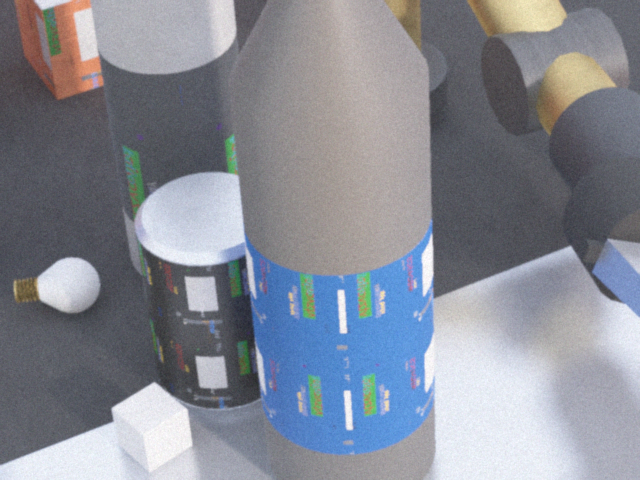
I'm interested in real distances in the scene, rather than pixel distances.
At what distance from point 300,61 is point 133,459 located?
0.280 m

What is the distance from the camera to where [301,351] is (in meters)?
0.828

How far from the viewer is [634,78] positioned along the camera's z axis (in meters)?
1.171

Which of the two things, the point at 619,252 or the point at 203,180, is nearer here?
the point at 619,252

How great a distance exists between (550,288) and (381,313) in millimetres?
225

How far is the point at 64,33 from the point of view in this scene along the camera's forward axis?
1.160 meters

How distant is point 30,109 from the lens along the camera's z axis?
1182mm

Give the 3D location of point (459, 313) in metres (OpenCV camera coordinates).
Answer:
(0.079, 0.041, 1.000)

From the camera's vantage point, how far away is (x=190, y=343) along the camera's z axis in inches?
36.11

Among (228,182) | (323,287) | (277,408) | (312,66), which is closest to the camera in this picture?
(312,66)

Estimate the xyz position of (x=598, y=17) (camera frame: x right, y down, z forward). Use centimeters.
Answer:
(15.9, -12.7, 101.0)

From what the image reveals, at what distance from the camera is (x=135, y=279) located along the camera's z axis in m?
1.040

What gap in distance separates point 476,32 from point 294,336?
45.8 centimetres

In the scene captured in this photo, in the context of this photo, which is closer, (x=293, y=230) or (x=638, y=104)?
(x=293, y=230)

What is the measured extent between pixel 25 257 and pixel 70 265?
0.067m

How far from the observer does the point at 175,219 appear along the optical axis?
90.3 cm

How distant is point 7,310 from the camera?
1025 mm
